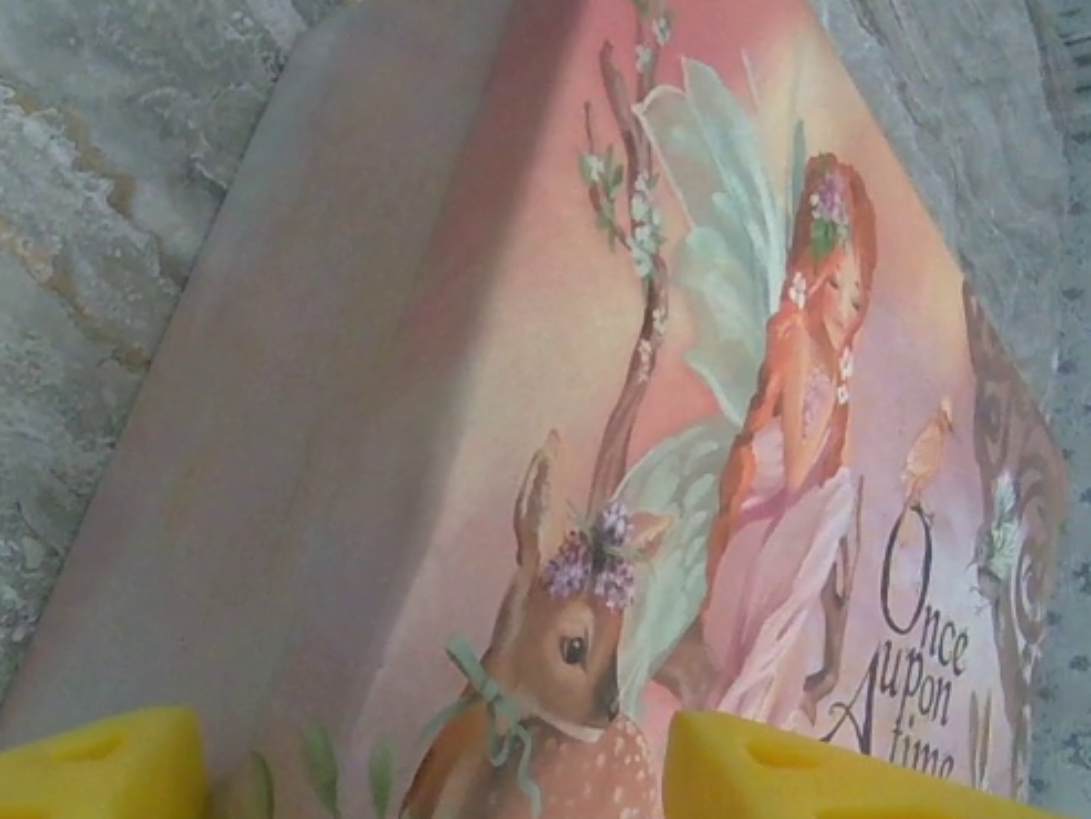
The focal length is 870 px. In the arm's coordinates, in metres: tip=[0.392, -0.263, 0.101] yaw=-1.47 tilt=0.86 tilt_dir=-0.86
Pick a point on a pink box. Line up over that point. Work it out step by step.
Pink box: pixel (370, 344)
Spot straight below the gripper: (434, 759)
Offset right in the picture ≈ 0.003 m
Offset up in the picture ≈ 0.046 m
Picture right, in the arm's axes = (cos(yaw), sin(yaw)) = (cos(-1.47), sin(-1.47)) = (0.101, -0.995)
Picture up, in the arm's axes = (-sin(yaw), cos(yaw)) = (0.995, 0.101)
Move = offset right × picture right + offset up × picture up = 0.003 × (0.101, -0.995) + 0.046 × (0.995, 0.101) = (0.046, 0.002) m
New position = tip + move = (0.392, -0.263) + (0.046, 0.002) = (0.438, -0.261) m
Length of the move = √(0.046² + 0.002²) = 0.046 m
Lined up already (within 0.02 m)? 0.046 ≥ 0.02, so no
